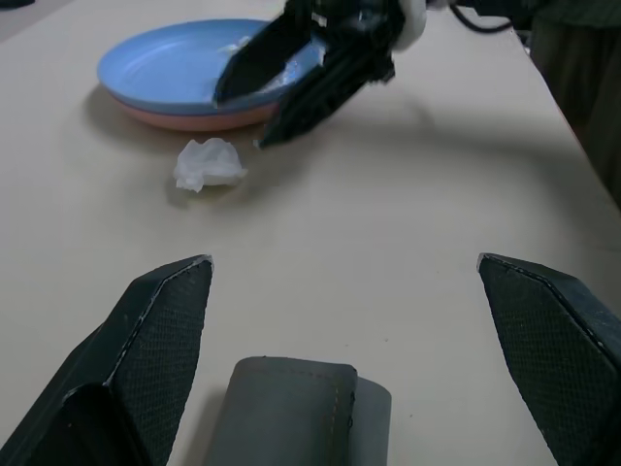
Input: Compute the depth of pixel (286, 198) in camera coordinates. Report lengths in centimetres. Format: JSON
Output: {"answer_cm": 26.2}
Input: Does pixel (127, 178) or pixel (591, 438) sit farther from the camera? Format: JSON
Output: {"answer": "pixel (127, 178)"}
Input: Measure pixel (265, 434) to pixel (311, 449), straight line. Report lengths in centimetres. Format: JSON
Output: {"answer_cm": 1.7}
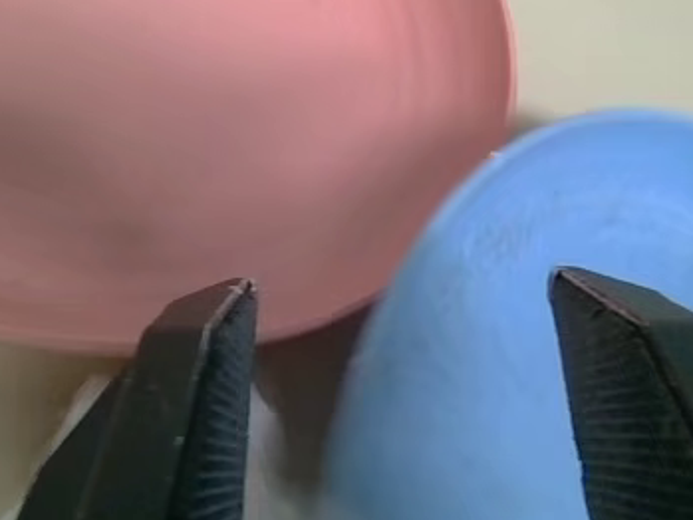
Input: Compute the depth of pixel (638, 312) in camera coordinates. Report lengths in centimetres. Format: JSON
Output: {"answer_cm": 8.2}
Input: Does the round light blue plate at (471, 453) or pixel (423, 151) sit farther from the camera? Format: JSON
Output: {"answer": "pixel (423, 151)"}
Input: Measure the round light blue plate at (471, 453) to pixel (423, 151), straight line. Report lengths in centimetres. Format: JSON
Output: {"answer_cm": 8.3}
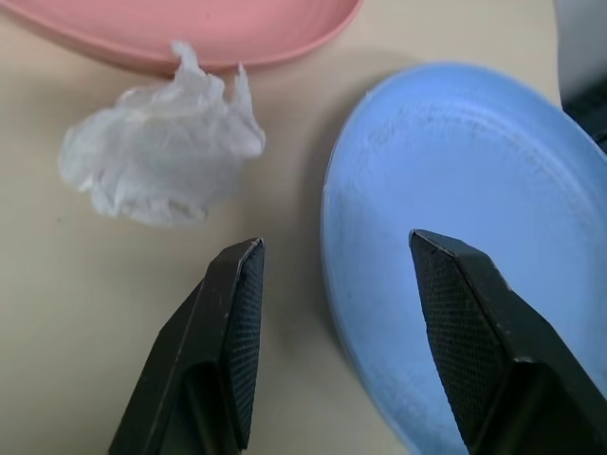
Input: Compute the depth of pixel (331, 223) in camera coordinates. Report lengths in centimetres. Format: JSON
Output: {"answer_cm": 14.7}
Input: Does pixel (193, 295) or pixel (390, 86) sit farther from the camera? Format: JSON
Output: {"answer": "pixel (390, 86)"}
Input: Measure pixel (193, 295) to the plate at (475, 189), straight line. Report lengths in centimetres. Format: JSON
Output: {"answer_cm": 18.3}
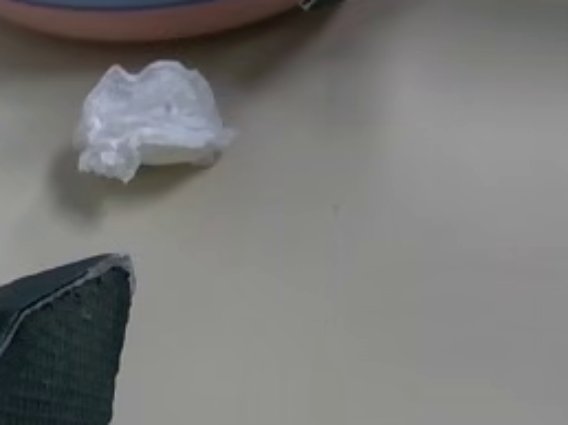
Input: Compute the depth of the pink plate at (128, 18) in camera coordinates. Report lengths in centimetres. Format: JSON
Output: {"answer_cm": 30.6}
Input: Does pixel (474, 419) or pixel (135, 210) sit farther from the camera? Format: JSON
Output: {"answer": "pixel (135, 210)"}
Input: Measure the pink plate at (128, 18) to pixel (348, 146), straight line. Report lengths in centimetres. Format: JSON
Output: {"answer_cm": 9.0}
